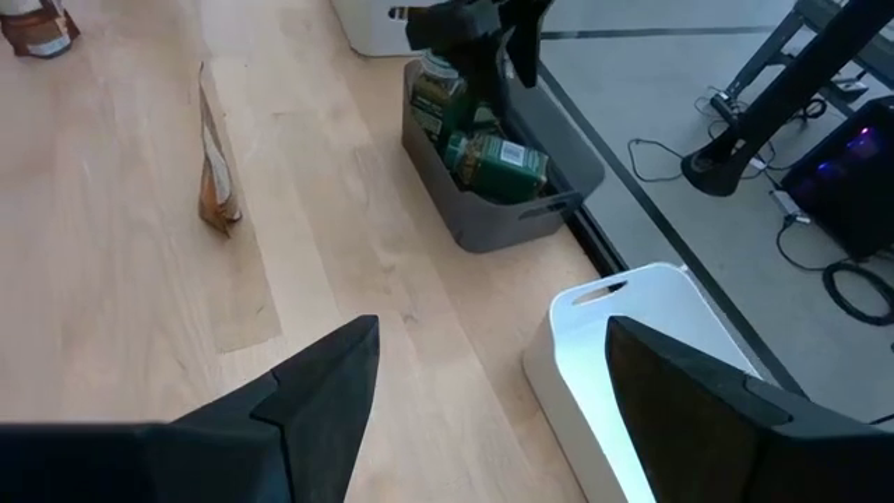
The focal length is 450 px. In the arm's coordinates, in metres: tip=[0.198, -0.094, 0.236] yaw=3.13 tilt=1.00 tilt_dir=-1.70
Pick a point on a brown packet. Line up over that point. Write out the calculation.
Brown packet: pixel (218, 204)
Spot straight below the gripper: (400, 489)
Error right in the image ≈ -0.159 m
Error up in the image ≈ 0.186 m
Image right, in the arm's axes = (cos(yaw), sin(yaw)) = (cos(3.13), sin(3.13)) = (-1.000, 0.012)
Image up, in the arm's axes = (-sin(yaw), cos(yaw)) = (-0.012, -1.000)
Move = error right × image right + error up × image up = -0.159 × (-1.000, 0.012) + 0.186 × (-0.012, -1.000) = (0.157, -0.188) m
New position = tip + move = (0.198, -0.094) + (0.157, -0.188) = (0.355, -0.282) m
Distance to move = √(0.157² + (-0.188)²) = 0.245 m
Lined up before moving (within 0.02 m)? 0.245 ≥ 0.02, so no
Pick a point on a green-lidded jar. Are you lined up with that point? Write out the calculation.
Green-lidded jar: pixel (497, 168)
Spot straight below the gripper: (400, 489)
Error right in the image ≈ 0.073 m
Error up in the image ≈ 0.279 m
Image right, in the arm's axes = (cos(yaw), sin(yaw)) = (cos(3.13), sin(3.13)) = (-1.000, 0.012)
Image up, in the arm's axes = (-sin(yaw), cos(yaw)) = (-0.012, -1.000)
Move = error right × image right + error up × image up = 0.073 × (-1.000, 0.012) + 0.279 × (-0.012, -1.000) = (-0.076, -0.278) m
New position = tip + move = (0.198, -0.094) + (-0.076, -0.278) = (0.122, -0.372) m
Distance to move = √((-0.076)² + (-0.278)²) = 0.288 m
Lined up (within 0.02 m)? 0.288 ≥ 0.02, so no
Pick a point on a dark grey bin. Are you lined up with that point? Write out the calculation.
Dark grey bin: pixel (489, 225)
Spot straight below the gripper: (400, 489)
Error right in the image ≈ 0.062 m
Error up in the image ≈ 0.206 m
Image right, in the arm's axes = (cos(yaw), sin(yaw)) = (cos(3.13), sin(3.13)) = (-1.000, 0.012)
Image up, in the arm's axes = (-sin(yaw), cos(yaw)) = (-0.012, -1.000)
Move = error right × image right + error up × image up = 0.062 × (-1.000, 0.012) + 0.206 × (-0.012, -1.000) = (-0.064, -0.205) m
New position = tip + move = (0.198, -0.094) + (-0.064, -0.205) = (0.134, -0.299) m
Distance to move = √((-0.064)² + (-0.205)²) = 0.215 m
Lined up (within 0.02 m)? 0.215 ≥ 0.02, so no
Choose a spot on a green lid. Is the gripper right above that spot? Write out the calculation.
Green lid: pixel (457, 141)
Spot straight below the gripper: (400, 489)
Error right in the image ≈ 0.031 m
Error up in the image ≈ 0.304 m
Image right, in the arm's axes = (cos(yaw), sin(yaw)) = (cos(3.13), sin(3.13)) = (-1.000, 0.012)
Image up, in the arm's axes = (-sin(yaw), cos(yaw)) = (-0.012, -1.000)
Move = error right × image right + error up × image up = 0.031 × (-1.000, 0.012) + 0.304 × (-0.012, -1.000) = (-0.035, -0.304) m
New position = tip + move = (0.198, -0.094) + (-0.035, -0.304) = (0.163, -0.398) m
Distance to move = √((-0.035)² + (-0.304)²) = 0.306 m
Lined up (within 0.02 m)? 0.306 ≥ 0.02, so no
